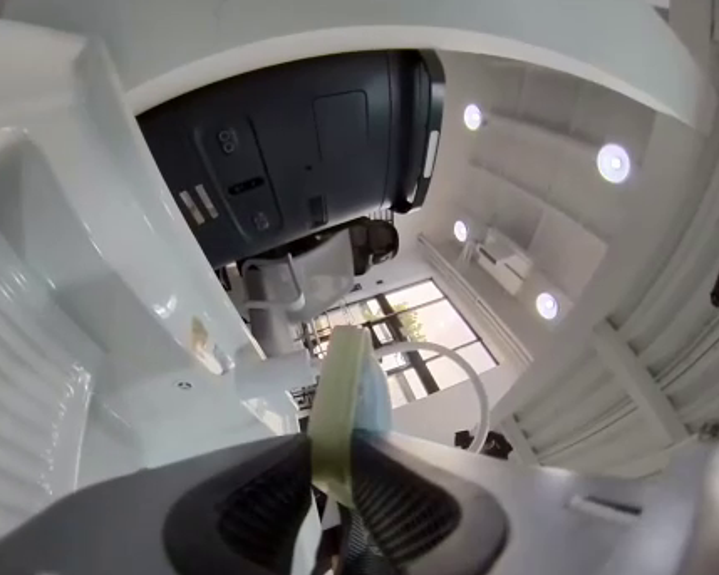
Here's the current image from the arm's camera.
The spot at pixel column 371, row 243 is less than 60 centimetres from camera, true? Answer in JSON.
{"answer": false}
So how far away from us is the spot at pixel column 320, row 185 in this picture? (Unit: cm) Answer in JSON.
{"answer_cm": 63.5}
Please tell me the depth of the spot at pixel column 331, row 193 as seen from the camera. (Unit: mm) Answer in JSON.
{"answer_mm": 669}
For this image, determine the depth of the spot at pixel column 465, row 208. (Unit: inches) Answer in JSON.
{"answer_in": 273.7}
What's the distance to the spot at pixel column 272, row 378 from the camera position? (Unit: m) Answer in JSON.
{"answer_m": 0.318}
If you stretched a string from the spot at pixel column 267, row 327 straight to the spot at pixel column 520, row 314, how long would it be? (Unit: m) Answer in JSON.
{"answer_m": 6.189}
